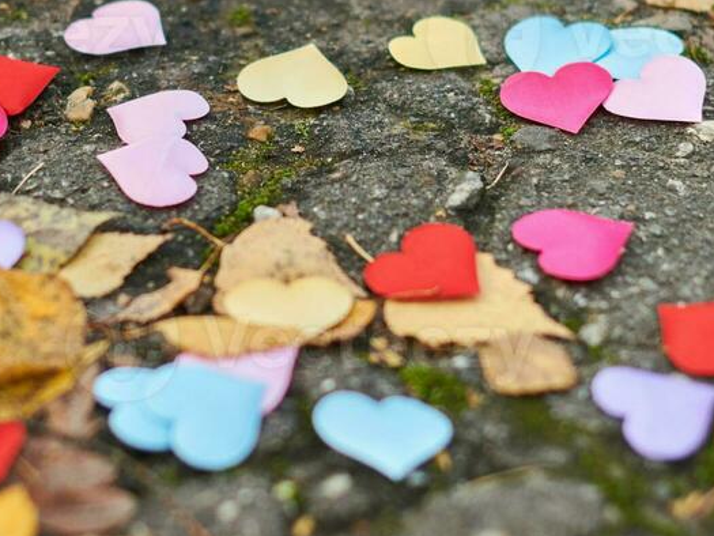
> please estimate depth for the blue paper heart @ <382, 430>
I need it in centimetres.
From where the picture was taken, the blue paper heart @ <382, 430> is about 49.9 cm away.
> Check: the pink paper heart @ <573, 244> nearer than 27 cm to camera?
Nope
> How far is the point at <646, 212> from me, looking through this camera? I need it in centimetres.
Judging by eye, the point at <646, 212> is 56.4 cm from the camera.
> Quick one: depth of the point at <94, 83>? I need it in centimetres.
The distance from the camera to the point at <94, 83> is 62.0 cm.
> Is the point at <158, 178> less than 120 cm out from the lens?
Yep
